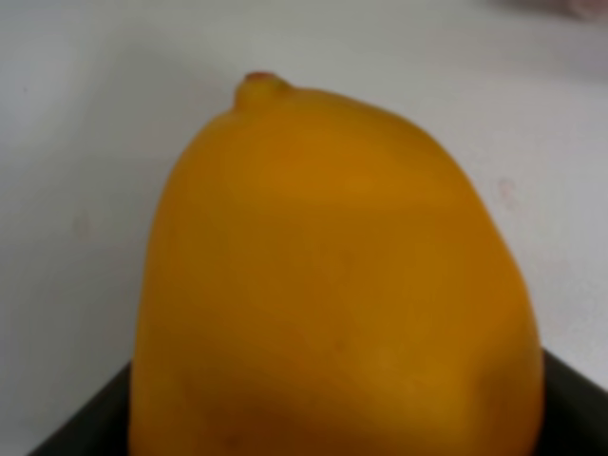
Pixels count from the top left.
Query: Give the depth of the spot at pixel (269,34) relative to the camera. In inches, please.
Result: Around 6.6 in.
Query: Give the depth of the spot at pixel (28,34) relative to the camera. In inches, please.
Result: Around 6.5 in.
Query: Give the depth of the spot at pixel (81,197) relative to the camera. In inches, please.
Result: Around 6.4 in.
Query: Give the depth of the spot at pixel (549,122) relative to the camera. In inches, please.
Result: Around 6.6 in.
